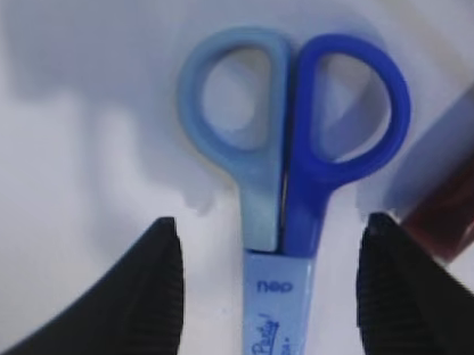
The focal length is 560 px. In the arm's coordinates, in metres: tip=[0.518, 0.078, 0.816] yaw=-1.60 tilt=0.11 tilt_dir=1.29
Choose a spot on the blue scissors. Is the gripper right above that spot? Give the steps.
Blue scissors: pixel (286, 183)
Spot straight below the gripper: (272, 196)
Offset right in the image ≈ 0.003 m
Offset up in the image ≈ 0.003 m
Image right, in the arm's axes = (cos(yaw), sin(yaw)) = (cos(-1.60), sin(-1.60)) = (-0.029, -1.000)
Image up, in the arm's axes = (-sin(yaw), cos(yaw)) = (1.000, -0.029)
Move = offset right · image right + offset up · image up = 0.003 · (-0.029, -1.000) + 0.003 · (1.000, -0.029) = (0.003, -0.003) m
Target = tip + move = (0.518, 0.078) + (0.003, -0.003) = (0.521, 0.075) m
Length of the move = √(0.003² + (-0.003)²) = 0.004 m
Lined up (within 0.02 m)? 0.004 < 0.02, so yes
